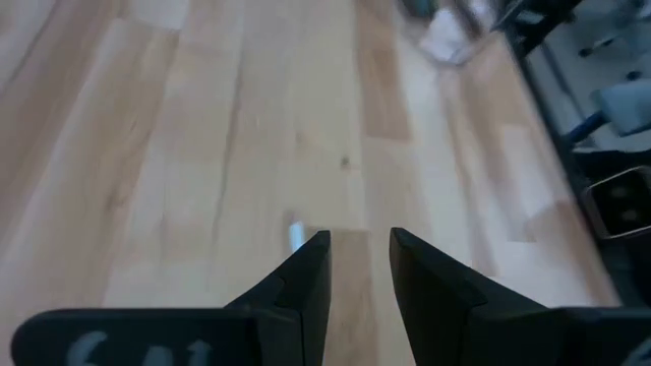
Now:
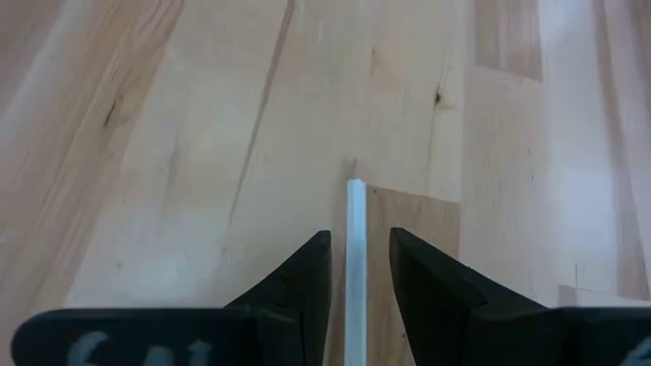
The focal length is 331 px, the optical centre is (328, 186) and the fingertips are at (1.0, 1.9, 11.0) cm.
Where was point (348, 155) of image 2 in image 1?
[289, 206]
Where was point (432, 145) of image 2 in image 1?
[345, 194]
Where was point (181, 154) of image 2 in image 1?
[168, 219]
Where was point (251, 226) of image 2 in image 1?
[225, 267]
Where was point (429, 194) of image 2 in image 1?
[348, 228]
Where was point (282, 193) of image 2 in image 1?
[244, 241]
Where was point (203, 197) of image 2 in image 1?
[188, 250]
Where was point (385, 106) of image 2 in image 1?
[309, 170]
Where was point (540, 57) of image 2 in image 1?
[411, 127]
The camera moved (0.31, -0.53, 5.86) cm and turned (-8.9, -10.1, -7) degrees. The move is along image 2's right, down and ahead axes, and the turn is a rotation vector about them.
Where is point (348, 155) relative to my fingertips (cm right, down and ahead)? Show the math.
Match in image 1: (289, 206)
Lens distortion: small
With the camera's turn undone = (289, 206) rotated by (8.9, 10.1, 7) degrees = (349, 153)
Disparity in y = 153 - 155 = -2 px, too small to triangulate
Estimated depth ≈ 13.2 cm
Right of the camera = (x - centre x) * depth / focal length = (348 - 328) * 13.2 / 331 = 0.8 cm
Down from the camera = (y - centre y) * depth / focal length = (155 - 186) * 13.2 / 331 = -1.2 cm
From the fingertips = (right, down, depth) - fingertips = (0.8, -1.2, 13.2) - (1.0, 1.9, 11.0) = (-0.2, -3.1, 2.2) cm
Would the fingertips close on that exact spot? no
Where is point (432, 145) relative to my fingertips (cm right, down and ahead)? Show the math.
Match in image 1: (345, 194)
Lens distortion: small
With the camera's turn undone = (345, 194) rotated by (8.9, 10.1, 7) degrees = (407, 148)
Disparity in x = 407 - 432 = -25 px
Pixels from centre = 407 - 328 = 79 px
Depth = (focal length * move right - pixels from centre * move ahead) / disparity = (331 * 0.31 - 79 * 5.86) / (-25) = (102.61 - 462.94) / (-25) = -360.33 / (-25) = 14.4 cm
Right of the camera = (x - centre x) * depth / focal length = (432 - 328) * 14.4 / 331 = 4.5 cm
Down from the camera = (y - centre y) * depth / focal length = (145 - 186) * 14.4 / 331 = -1.8 cm
From the fingertips = (right, down, depth) - fingertips = (4.5, -1.8, 14.4) - (1.0, 1.9, 11.0) = (3.5, -3.7, 3.4) cm
Would the fingertips close on that exact spot? no
